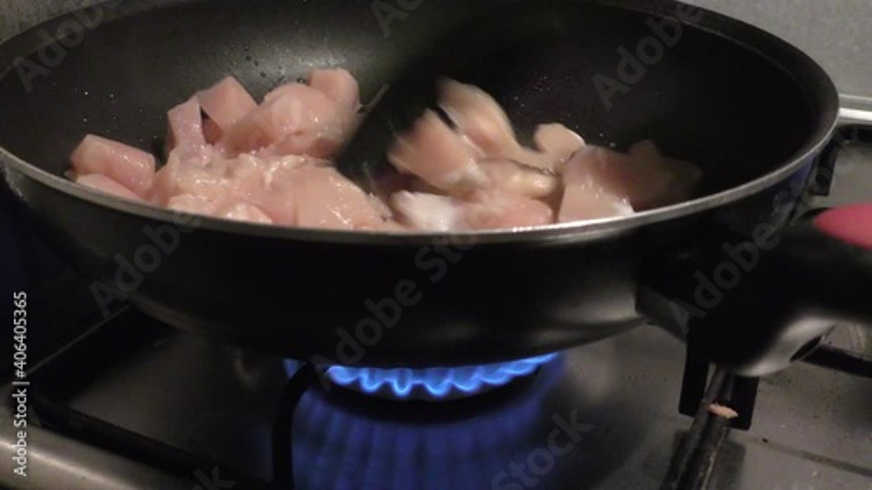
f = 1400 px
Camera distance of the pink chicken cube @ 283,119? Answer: around 51.1 centimetres
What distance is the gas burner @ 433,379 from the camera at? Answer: around 42.8 centimetres
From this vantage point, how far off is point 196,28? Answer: around 52.3 centimetres
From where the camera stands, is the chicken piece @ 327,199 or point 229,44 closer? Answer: the chicken piece @ 327,199
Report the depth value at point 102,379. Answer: around 46.0 centimetres
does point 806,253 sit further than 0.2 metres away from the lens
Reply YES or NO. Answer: YES
